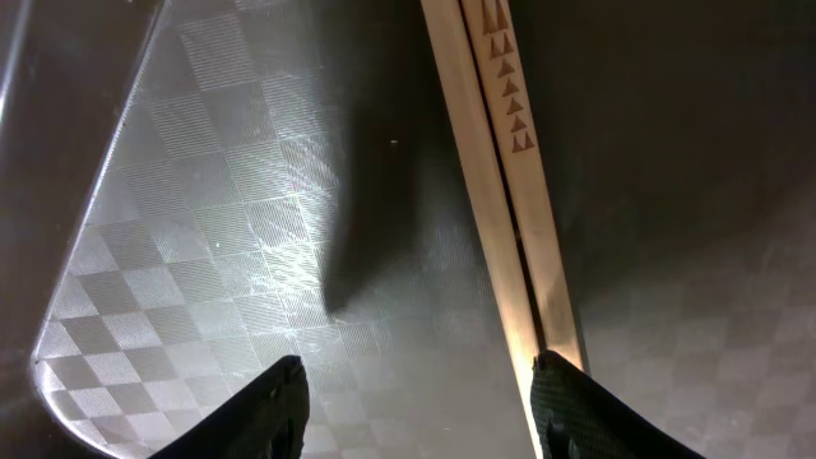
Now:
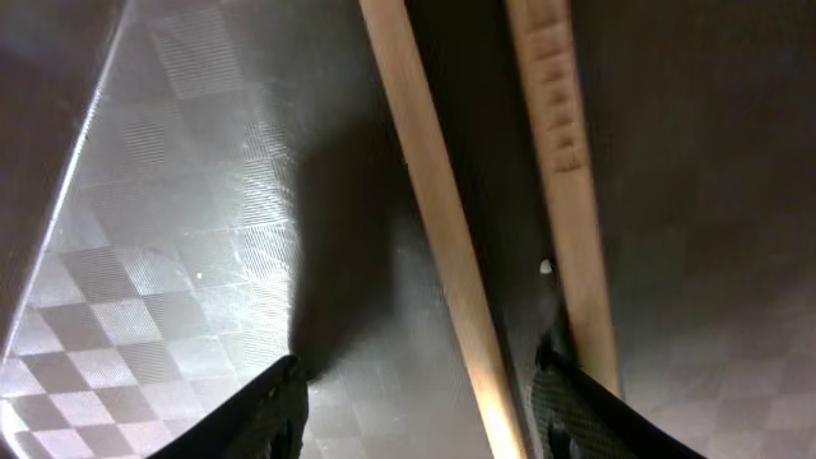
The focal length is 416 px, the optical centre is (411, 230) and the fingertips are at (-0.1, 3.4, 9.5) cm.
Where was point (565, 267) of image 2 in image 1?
[526, 234]
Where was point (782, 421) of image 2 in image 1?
[731, 374]
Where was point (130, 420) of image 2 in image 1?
[155, 378]
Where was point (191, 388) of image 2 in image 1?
[209, 347]
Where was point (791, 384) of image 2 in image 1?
[735, 339]
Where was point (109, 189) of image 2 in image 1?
[142, 169]
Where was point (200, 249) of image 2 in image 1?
[219, 221]
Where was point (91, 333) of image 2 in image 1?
[122, 298]
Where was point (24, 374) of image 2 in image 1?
[63, 336]
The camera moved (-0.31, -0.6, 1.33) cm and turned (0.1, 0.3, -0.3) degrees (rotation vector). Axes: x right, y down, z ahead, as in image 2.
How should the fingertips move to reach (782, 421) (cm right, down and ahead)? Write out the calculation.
Same point in image 1: (731, 374)
Lens distortion: small
With the camera's turn undone = (731, 374) rotated by (-0.1, -0.3, 0.3) degrees = (727, 376)
Disparity in x = 727 - 782 = -55 px
Pixels from centre = 727 - 411 = 316 px
Depth = (focal length * move right - pixels from centre * move ahead) / disparity = (416 * (-0.31) - 316 * 1.33) / (-55) = (-128.96 - 420.28) / (-55) = -549.24 / (-55) = 10.0 cm
Right of the camera = (x - centre x) * depth / focal length = (782 - 411) * 10.0 / 416 = 8.9 cm
Down from the camera = (y - centre y) * depth / focal length = (421 - 230) * 10.0 / 416 = 4.6 cm
Offset = (right, down, depth) - fingertips = (8.9, 4.6, 10.0) - (-0.1, 3.4, 9.5) = (9.0, 1.2, 0.5) cm
Between the fingers? no
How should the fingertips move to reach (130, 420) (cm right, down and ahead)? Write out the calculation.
Same point in image 1: (155, 378)
Lens distortion: small
With the camera's turn undone = (155, 378) rotated by (-0.1, -0.3, 0.3) degrees = (151, 378)
Disparity in y = 378 - 420 = -42 px
Pixels from centre = 378 - 230 = 148 px
Depth = (focal length * move down - pixels from centre * move ahead) / disparity = (416 * (-0.6) - 148 * 1.33) / (-42) = (-249.6 - 196.84) / (-42) = -446.44 / (-42) = 10.6 cm
Right of the camera ≈ -7.3 cm
Down from the camera ≈ 4.9 cm
Offset = (right, down, depth) - fingertips = (-7.3, 4.9, 10.6) - (-0.1, 3.4, 9.5) = (-7.2, 1.5, 1.1) cm
Between the fingers? no
